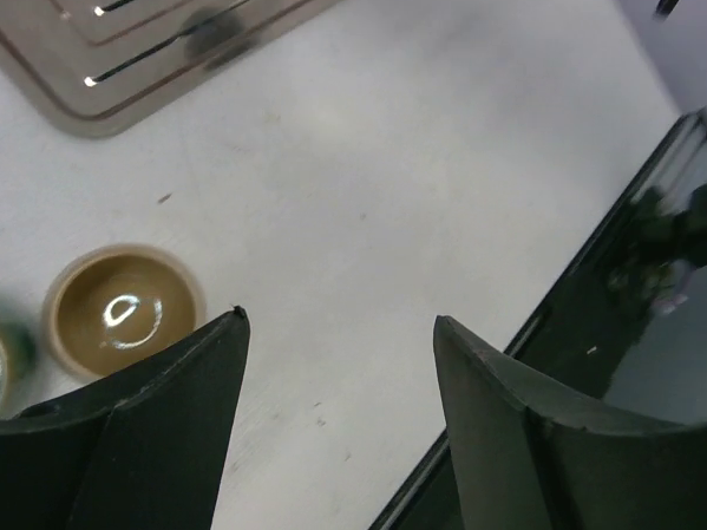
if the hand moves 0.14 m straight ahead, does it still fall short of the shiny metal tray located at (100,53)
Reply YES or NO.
YES.

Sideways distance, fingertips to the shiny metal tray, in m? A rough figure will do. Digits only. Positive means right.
-0.20

